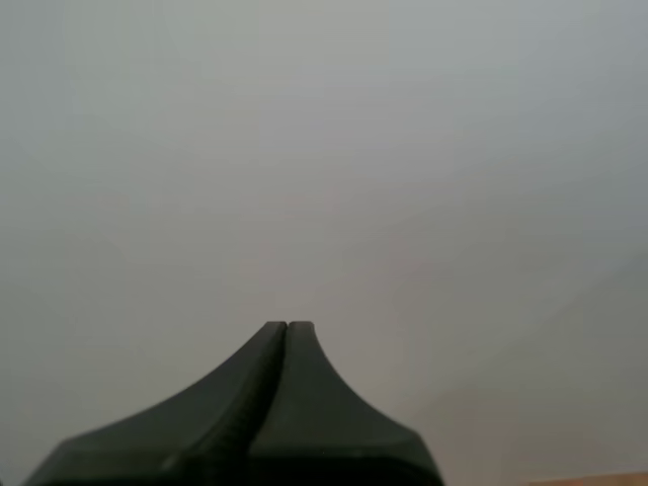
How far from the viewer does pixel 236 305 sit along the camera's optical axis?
44.6 cm

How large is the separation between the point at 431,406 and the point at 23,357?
1.671 feet

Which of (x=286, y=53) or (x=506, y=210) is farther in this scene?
(x=506, y=210)

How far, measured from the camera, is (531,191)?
0.412 meters

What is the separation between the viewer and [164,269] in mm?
422

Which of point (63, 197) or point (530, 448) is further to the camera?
point (530, 448)

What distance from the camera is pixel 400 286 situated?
1.473 ft

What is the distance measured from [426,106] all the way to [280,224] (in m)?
0.183

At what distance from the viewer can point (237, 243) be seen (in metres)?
0.412

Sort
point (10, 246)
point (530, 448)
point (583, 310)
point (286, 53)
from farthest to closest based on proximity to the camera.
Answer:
point (530, 448)
point (583, 310)
point (10, 246)
point (286, 53)

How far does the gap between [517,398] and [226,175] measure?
47.2 centimetres

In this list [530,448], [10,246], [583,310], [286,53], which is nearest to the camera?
[286,53]

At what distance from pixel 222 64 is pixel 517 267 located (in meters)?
0.375

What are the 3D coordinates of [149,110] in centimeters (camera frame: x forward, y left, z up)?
(34.9, 16.2, 11.7)

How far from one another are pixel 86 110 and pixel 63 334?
265 millimetres

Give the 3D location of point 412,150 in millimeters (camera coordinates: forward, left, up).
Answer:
(386, -80, 90)

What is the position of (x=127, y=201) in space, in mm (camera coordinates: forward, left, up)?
(383, 200, 39)

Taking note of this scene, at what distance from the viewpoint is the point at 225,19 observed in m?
0.323

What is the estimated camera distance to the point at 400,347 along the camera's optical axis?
1.593 feet

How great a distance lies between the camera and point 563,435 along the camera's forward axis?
556mm

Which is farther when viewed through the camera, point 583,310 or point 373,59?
point 583,310

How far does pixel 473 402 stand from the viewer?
52.7 cm

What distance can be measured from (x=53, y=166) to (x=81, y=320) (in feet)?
0.595
